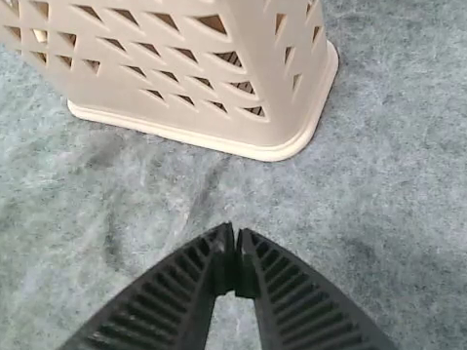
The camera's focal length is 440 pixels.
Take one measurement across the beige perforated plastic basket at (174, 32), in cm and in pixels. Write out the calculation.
Real span ≈ 14.4 cm
Opposite edges: (5, 43), (330, 43)
Apparent span = 330 - 5 = 325 px
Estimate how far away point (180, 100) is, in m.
0.18
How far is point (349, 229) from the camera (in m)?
0.18
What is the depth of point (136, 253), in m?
0.19
